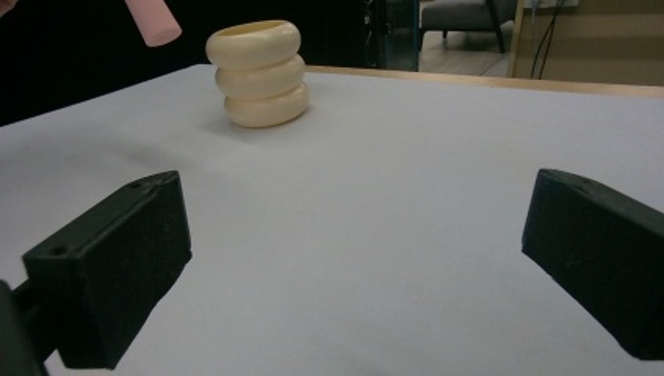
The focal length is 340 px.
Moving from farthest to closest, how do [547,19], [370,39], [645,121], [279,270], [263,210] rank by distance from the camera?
1. [370,39]
2. [547,19]
3. [645,121]
4. [263,210]
5. [279,270]

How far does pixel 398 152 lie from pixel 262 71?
16.7 cm

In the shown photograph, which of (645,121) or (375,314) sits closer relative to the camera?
(375,314)

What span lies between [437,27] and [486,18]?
406mm

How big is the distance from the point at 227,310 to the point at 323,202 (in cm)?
10.2

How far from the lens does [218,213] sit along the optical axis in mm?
257

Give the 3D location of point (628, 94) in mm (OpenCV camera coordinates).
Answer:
(324, -101, 368)

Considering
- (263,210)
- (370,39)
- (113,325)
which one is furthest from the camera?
(370,39)

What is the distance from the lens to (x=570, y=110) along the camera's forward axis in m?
0.324

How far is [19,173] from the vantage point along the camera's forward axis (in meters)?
0.368

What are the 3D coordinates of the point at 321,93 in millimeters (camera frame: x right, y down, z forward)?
(-13, -130, 468)

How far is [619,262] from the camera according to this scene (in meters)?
0.067

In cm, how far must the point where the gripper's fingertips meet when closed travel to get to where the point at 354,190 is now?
14.8

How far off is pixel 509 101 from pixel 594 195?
334 millimetres

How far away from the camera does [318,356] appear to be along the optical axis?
6.05 inches

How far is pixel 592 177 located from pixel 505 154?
0.061 m

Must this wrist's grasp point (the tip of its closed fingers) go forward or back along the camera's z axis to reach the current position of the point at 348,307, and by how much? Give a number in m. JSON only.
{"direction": "forward", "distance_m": 0.061}

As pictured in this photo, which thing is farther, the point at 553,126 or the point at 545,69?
the point at 545,69

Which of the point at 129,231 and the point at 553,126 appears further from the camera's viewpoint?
the point at 553,126

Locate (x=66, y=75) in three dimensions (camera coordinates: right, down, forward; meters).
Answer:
(-0.552, -0.233, 0.704)

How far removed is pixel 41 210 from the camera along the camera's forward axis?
0.296 m

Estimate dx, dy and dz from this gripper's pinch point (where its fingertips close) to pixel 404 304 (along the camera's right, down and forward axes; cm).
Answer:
(2.8, 5.2, 5.8)

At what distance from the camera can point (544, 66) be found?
1347 mm

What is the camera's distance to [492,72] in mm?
2605

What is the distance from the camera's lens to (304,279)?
0.632 ft

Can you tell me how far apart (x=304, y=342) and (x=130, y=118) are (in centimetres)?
45.2

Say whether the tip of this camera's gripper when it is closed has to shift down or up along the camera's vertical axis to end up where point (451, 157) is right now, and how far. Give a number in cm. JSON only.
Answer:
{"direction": "up", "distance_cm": 3.2}
